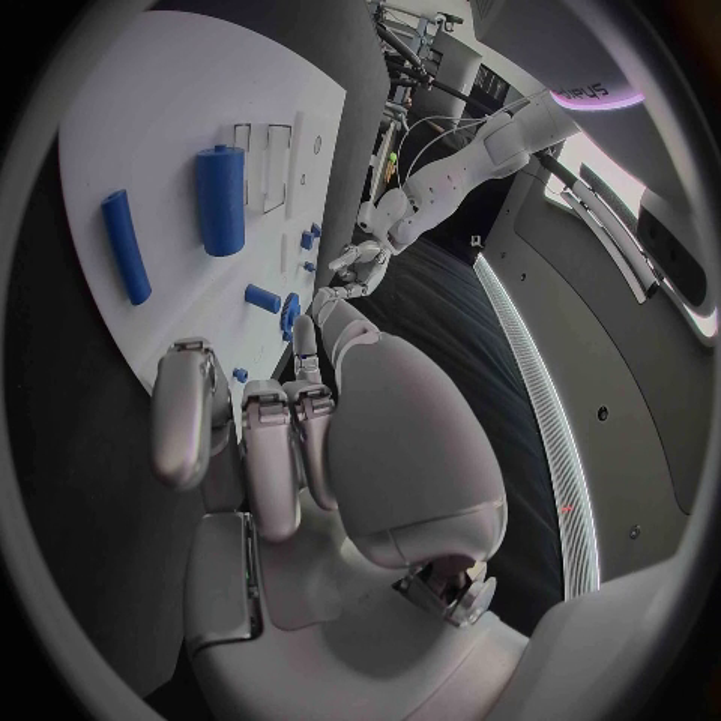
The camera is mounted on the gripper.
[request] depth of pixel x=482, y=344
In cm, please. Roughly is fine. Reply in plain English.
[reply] Pixel x=482, y=344 sits about 153cm away.
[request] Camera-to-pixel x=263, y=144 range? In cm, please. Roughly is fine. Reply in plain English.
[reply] Roughly 12cm.
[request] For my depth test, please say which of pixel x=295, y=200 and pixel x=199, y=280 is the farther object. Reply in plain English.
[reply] Pixel x=295, y=200, I'd say.
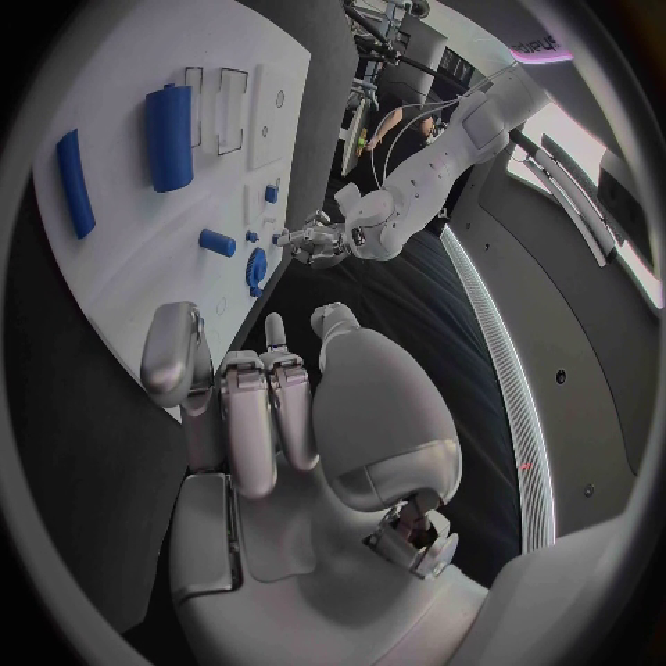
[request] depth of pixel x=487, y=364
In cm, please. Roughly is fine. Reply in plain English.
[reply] Pixel x=487, y=364 sits about 124cm away.
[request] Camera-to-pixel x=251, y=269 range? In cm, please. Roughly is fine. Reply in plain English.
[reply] Roughly 30cm.
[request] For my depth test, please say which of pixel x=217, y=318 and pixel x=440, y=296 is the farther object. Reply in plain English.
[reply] Pixel x=440, y=296, I'd say.
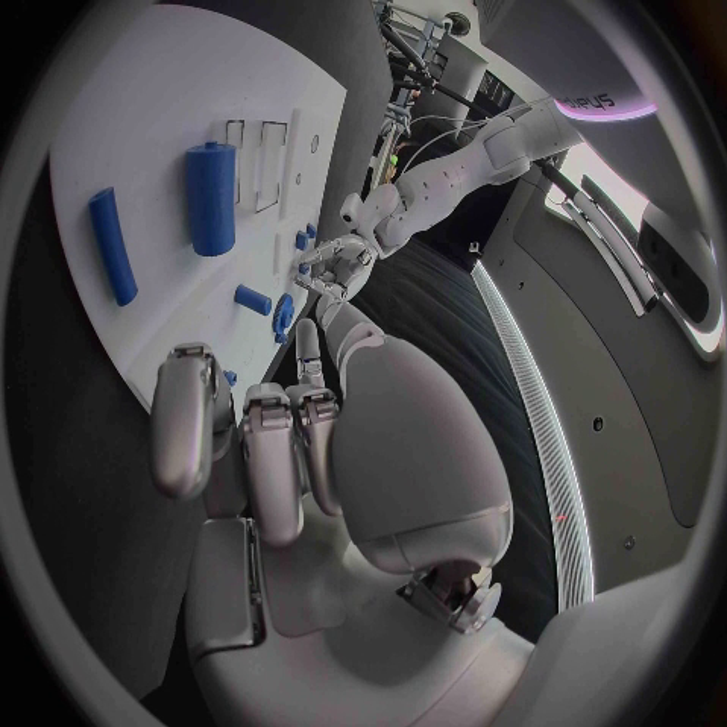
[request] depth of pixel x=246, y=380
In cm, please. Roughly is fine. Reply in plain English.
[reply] Pixel x=246, y=380 sits about 28cm away.
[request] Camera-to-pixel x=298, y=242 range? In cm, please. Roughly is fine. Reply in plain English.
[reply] Roughly 29cm.
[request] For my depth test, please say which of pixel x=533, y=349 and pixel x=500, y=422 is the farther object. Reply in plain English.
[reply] Pixel x=533, y=349, I'd say.
